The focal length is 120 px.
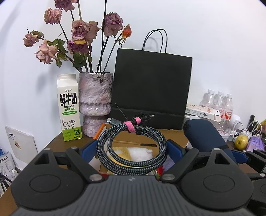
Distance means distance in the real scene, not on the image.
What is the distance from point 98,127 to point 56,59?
27.4 cm

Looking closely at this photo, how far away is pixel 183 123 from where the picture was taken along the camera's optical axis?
0.41 m

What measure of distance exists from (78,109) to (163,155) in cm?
35.0

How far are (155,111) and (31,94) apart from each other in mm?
665

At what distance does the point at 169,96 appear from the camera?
387 millimetres

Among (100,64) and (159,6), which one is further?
(159,6)

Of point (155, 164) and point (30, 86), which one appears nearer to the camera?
point (155, 164)

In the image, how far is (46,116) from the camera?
558 mm

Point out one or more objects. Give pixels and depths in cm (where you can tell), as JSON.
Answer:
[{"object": "vase", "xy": [95, 103], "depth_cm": 39.0}, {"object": "coiled cable", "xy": [131, 150]}]

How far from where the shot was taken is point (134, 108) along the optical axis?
0.41 meters

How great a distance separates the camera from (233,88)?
46.7cm

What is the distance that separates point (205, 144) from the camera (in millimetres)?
140

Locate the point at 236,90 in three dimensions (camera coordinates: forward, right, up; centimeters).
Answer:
(46.8, 54.2, 10.3)

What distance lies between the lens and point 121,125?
0.563ft

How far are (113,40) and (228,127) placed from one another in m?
0.68

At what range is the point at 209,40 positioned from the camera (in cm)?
41.3

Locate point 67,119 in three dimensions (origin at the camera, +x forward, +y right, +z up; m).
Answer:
(0.377, -0.219, -0.028)

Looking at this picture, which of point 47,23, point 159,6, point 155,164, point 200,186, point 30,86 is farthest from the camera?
point 30,86
